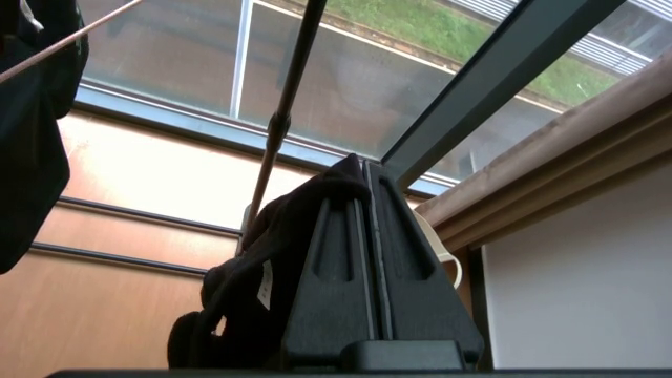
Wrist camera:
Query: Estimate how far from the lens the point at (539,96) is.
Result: about 105.9 centimetres
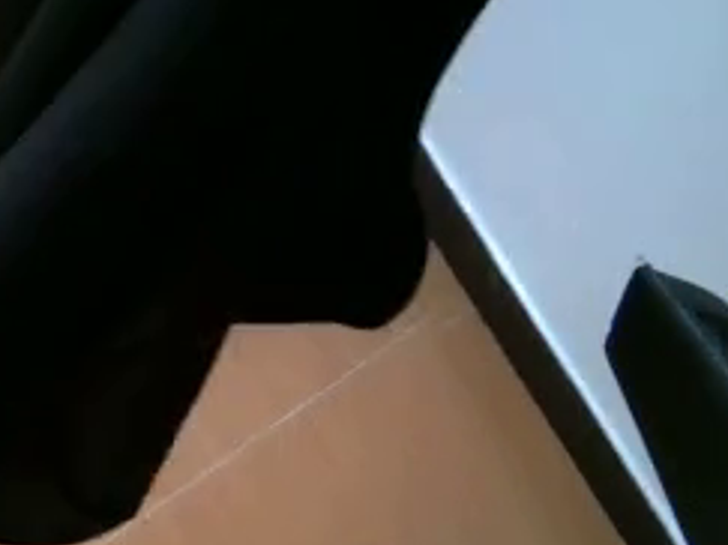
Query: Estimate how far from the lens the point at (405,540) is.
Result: about 144.3 centimetres
